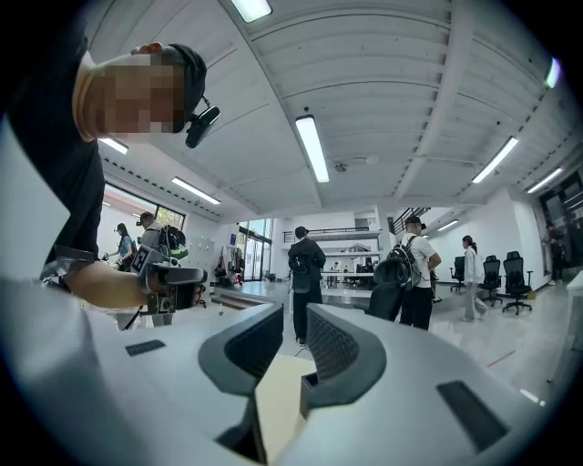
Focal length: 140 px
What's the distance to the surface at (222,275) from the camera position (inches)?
179.1
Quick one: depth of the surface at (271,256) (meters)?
6.029
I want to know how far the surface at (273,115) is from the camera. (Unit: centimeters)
136.6
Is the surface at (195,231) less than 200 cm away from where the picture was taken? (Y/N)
N
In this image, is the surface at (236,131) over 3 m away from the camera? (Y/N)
N
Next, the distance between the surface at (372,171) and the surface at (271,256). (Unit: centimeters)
500.3
